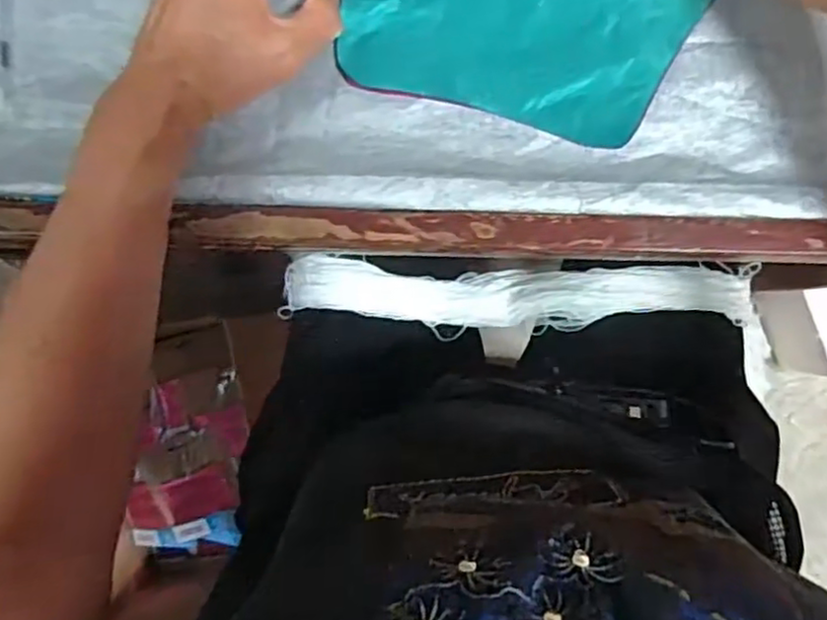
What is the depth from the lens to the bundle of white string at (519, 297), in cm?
57.9
